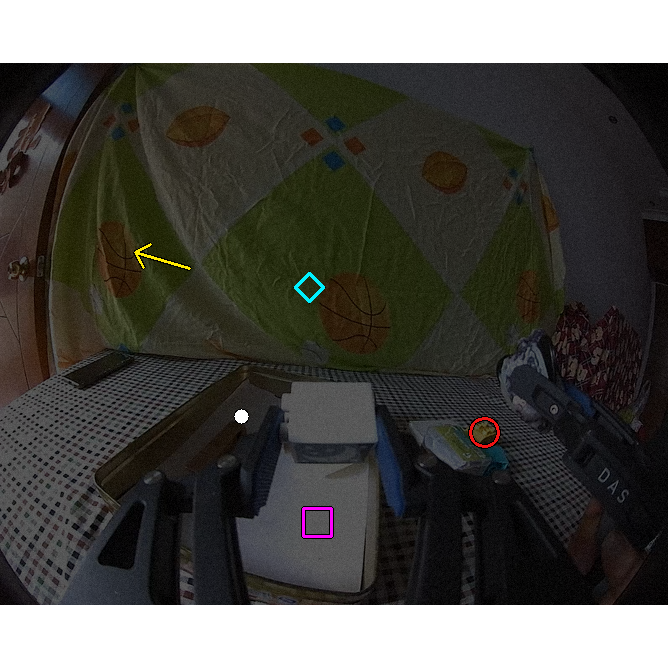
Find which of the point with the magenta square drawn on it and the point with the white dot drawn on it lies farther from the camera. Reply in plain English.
The point with the white dot drawn on it lies farther out.
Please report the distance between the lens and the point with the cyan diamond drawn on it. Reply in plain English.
About 18.2 in from the camera.
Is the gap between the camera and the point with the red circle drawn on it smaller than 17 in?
Yep.
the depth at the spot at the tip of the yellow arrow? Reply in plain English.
Close to 14.8 in.
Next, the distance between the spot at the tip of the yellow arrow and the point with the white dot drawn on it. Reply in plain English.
Around 15.5 in.
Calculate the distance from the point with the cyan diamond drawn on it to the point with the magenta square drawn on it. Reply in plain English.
Somewhere around 15.2 in.
